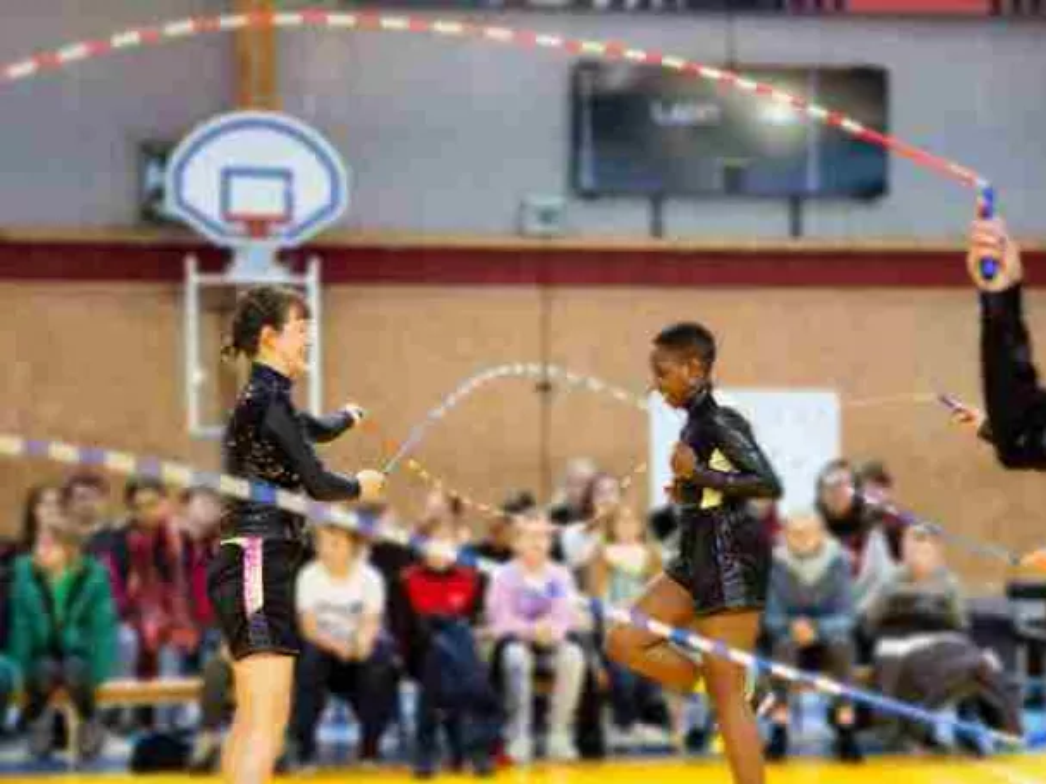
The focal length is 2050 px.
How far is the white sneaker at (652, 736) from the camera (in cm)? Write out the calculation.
Edges: (631, 734), (673, 739)
True size parallel to the image plane ≈ 24.6 cm
Apparent size = √((673 − 631)² + (739 − 734)²) = 42 px
Distance from the camera = focal length × true size ÷ apparent size = 2050 × 24.6 ÷ 42 = 1200.7 cm
